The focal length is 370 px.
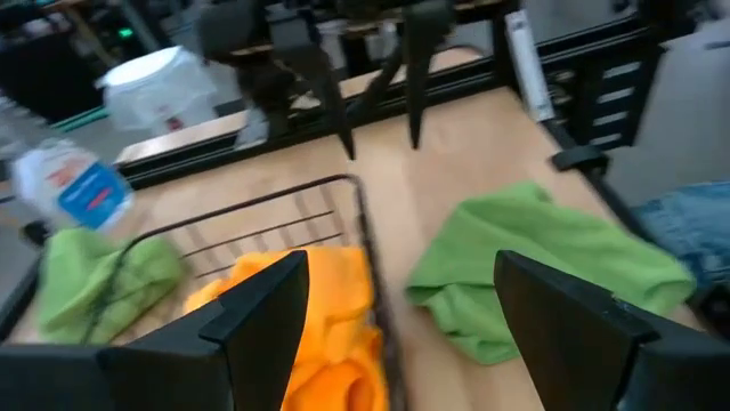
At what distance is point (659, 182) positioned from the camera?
1.23 meters

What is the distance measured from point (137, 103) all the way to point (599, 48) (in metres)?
2.35

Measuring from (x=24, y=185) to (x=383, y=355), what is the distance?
22.17 inches

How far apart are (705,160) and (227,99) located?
2.52m

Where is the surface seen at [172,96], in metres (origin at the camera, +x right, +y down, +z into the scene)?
(-1.156, -0.664, 2.175)

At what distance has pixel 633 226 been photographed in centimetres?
34.7

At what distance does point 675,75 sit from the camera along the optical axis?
159.0cm

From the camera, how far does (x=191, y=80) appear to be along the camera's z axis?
223.2cm

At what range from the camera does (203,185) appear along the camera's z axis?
23.79 inches

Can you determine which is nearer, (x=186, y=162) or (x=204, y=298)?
(x=204, y=298)

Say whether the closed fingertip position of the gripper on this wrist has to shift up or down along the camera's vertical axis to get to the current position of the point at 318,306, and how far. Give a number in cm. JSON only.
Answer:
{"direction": "down", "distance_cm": 4.5}

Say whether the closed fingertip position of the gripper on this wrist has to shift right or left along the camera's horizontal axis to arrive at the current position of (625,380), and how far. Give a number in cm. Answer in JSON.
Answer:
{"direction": "right", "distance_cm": 3.2}

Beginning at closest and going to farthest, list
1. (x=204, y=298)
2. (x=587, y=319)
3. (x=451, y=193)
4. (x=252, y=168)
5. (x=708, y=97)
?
1. (x=587, y=319)
2. (x=204, y=298)
3. (x=451, y=193)
4. (x=252, y=168)
5. (x=708, y=97)

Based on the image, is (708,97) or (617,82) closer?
(617,82)

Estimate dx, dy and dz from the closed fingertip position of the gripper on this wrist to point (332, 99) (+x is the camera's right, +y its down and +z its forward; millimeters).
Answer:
(-32, -86, 118)

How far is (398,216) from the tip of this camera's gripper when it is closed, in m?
0.33

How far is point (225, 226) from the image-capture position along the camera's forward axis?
51.4 centimetres

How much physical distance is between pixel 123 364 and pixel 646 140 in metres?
1.73

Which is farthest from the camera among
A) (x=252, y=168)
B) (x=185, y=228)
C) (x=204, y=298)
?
(x=252, y=168)

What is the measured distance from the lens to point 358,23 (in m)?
0.22

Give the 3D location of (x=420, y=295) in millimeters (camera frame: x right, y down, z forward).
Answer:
(48, 80, 342)

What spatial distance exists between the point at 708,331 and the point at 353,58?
85.8cm

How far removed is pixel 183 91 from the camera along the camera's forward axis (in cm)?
220.5

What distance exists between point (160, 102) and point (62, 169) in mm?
1910

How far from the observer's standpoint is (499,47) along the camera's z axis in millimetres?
535

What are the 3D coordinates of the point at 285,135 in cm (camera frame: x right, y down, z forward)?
(-13.6, -12.1, 61.0)
